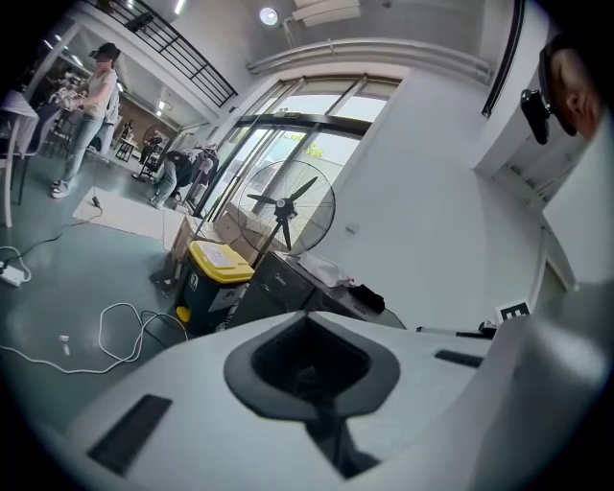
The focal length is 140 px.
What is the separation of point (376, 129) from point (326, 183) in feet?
3.267

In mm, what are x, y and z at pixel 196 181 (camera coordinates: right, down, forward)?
(-2266, -1279, 2384)

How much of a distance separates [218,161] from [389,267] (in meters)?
3.449

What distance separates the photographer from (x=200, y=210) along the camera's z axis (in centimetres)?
260.8

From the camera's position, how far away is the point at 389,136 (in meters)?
1.176

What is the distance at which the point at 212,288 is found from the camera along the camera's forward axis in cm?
69.9

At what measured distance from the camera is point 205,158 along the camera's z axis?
2268mm

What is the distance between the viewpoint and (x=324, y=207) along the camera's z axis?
108.8 cm

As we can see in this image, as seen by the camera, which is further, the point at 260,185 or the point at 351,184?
the point at 260,185

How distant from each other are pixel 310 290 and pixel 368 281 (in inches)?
32.14

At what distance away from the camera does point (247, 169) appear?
7.459 ft

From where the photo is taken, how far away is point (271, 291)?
1.463 feet

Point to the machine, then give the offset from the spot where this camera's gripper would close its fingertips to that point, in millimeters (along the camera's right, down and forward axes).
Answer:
(288, 288), offset (-67, 80, 318)

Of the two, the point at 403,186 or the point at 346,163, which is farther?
the point at 346,163

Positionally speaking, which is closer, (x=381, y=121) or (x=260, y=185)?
(x=381, y=121)

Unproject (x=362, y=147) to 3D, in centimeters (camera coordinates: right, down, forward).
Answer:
(55.0, -98.6, 125.3)

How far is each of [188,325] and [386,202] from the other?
1.757m

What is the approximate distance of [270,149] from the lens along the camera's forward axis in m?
2.245
